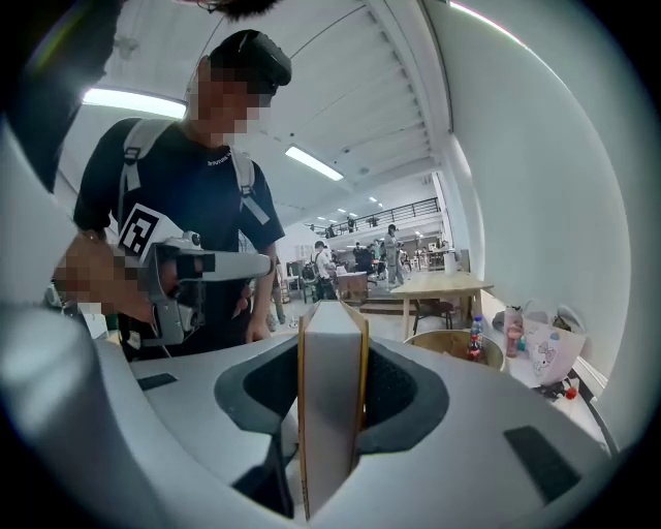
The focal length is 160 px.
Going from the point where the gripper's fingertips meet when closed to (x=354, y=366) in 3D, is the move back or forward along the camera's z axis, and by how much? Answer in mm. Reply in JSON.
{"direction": "back", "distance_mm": 32}

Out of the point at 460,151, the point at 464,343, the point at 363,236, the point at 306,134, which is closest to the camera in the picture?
the point at 464,343

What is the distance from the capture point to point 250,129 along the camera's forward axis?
1566mm

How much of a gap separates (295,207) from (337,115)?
3.228 metres

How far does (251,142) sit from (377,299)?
3.585m

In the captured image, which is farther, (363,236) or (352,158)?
(363,236)

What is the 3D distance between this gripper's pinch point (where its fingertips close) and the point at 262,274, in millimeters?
106

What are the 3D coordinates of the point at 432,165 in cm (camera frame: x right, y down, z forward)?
(197.7, -186.6, 247.3)

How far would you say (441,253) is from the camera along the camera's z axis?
2.990 meters

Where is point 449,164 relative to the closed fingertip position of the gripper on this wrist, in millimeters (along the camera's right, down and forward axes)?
(1518, -1281, 1417)

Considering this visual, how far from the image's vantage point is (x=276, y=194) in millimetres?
3572

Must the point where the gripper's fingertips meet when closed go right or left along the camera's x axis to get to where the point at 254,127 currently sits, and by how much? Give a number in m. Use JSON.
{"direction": "left", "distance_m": 1.002}

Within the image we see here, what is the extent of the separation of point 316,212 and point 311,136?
99.04 inches

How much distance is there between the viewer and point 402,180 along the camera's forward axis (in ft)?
9.861

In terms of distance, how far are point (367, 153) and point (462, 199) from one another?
1.775 metres

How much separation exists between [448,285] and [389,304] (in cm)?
193.6

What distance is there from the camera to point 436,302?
1.504 metres

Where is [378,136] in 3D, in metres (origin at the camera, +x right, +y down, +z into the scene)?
(0.734, -1.938, 2.009)

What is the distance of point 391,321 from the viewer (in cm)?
232.8

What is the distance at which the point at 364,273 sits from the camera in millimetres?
3555

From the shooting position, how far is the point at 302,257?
492.2 centimetres

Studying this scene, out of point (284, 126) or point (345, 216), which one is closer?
point (284, 126)

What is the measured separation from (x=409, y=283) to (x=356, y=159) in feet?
7.951

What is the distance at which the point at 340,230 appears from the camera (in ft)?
16.316

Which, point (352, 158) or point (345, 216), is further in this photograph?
point (345, 216)

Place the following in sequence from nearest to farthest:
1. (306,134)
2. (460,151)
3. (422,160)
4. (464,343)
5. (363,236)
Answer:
(464,343), (460,151), (306,134), (422,160), (363,236)

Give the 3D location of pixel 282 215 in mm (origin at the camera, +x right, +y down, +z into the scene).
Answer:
(-1608, -1487, 4874)
